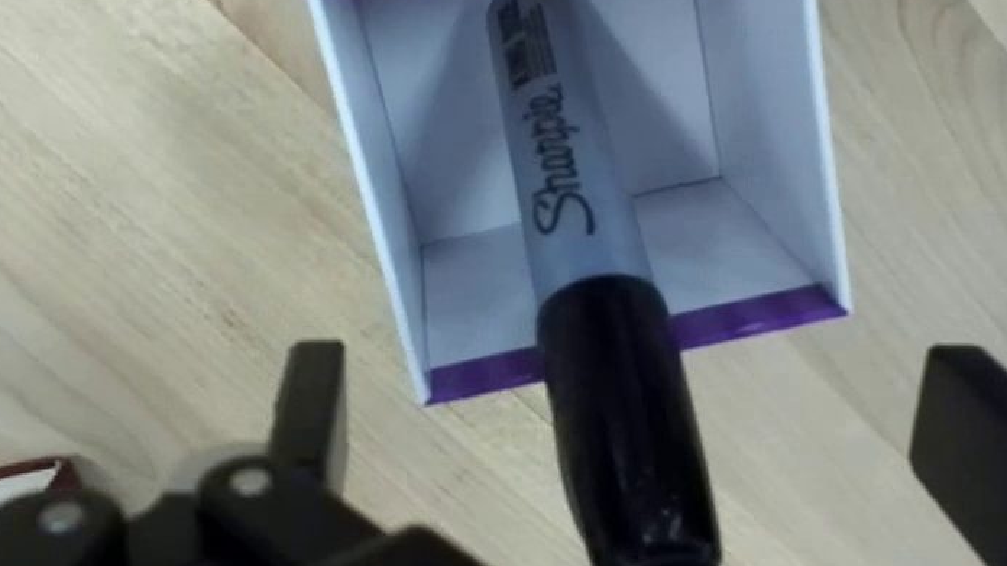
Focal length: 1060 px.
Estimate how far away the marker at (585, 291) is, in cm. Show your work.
Actual size ≈ 1.9 cm
Edges: (539, 302), (652, 276)
Apparent size = √((652 − 539)² + (302 − 276)²) = 116 px
Depth = focal length × actual size / apparent size = 1060 × 1.9 / 116 = 17.4 cm
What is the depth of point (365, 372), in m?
0.283
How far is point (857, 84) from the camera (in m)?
0.259
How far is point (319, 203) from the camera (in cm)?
26.5
